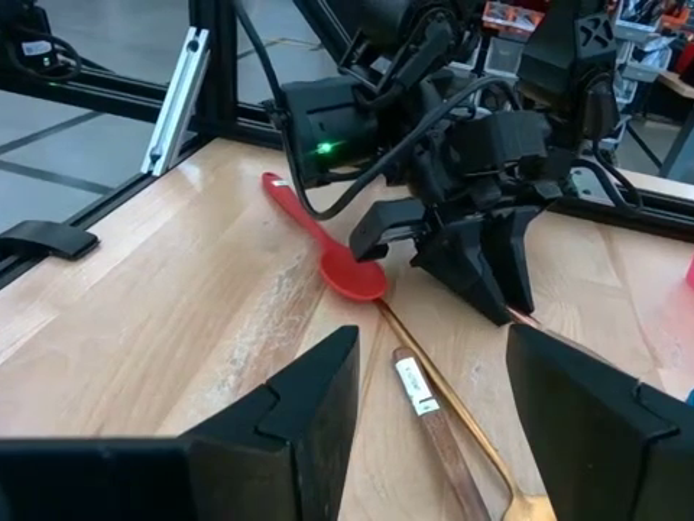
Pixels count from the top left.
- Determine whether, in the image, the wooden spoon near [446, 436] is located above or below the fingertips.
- Below
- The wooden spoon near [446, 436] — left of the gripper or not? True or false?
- False
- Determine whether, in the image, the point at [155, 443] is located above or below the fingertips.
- Below
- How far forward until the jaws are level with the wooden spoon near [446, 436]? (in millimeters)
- 104 mm
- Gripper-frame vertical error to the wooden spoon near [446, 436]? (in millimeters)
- Down by 116 mm
